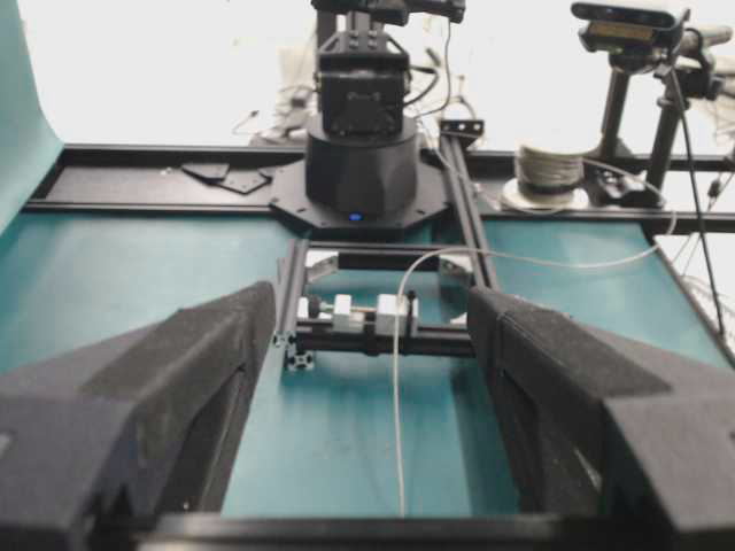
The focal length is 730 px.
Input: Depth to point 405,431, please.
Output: 53.6 centimetres
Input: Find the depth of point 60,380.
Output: 10.4 centimetres
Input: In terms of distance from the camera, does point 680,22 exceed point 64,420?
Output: yes
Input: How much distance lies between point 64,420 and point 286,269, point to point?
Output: 57.8 centimetres
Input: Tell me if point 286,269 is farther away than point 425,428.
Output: yes
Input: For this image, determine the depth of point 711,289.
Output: 66.1 centimetres
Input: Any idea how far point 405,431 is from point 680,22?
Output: 48.5 centimetres
